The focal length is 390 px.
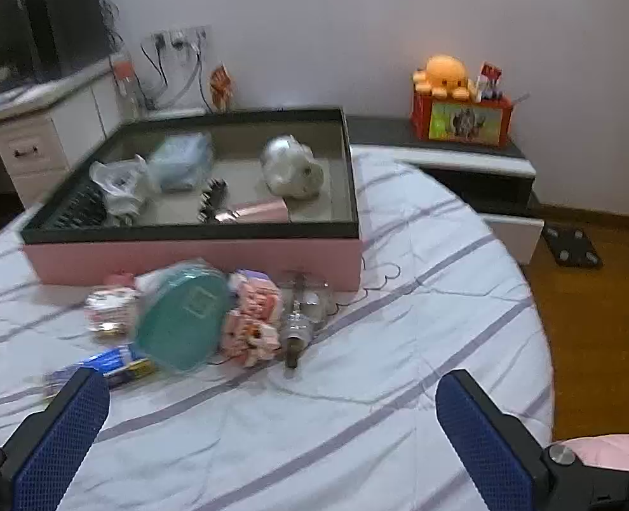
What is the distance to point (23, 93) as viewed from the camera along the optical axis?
97.3 cm

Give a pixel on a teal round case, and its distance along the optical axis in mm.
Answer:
(182, 313), 218 mm

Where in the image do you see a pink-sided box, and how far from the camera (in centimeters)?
(204, 251), 26.4 centimeters

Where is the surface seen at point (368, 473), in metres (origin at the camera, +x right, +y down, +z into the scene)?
(0.030, 0.112, 0.179)

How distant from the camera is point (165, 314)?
0.214 metres

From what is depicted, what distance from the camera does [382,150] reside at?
3.846ft

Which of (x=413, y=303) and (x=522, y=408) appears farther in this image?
(x=413, y=303)

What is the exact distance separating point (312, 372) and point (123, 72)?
1.433m

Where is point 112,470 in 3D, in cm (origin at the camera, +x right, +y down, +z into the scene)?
(-10.9, 12.1, 17.3)

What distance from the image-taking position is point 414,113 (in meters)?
1.315

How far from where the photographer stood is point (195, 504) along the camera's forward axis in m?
0.164

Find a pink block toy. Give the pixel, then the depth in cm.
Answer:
[255, 316], 22.2 cm

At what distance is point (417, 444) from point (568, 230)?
67.43 inches

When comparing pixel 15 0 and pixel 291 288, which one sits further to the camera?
pixel 15 0

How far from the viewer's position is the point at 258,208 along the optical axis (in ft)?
0.932

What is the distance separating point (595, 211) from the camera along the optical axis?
1.530 meters

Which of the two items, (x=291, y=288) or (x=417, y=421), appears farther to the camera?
(x=291, y=288)

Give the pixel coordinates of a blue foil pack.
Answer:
(106, 367)

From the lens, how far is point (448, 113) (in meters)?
1.168

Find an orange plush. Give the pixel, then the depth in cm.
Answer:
[446, 75], 109.6 cm

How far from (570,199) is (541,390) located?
1.712 meters

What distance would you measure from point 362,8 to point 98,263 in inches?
50.54
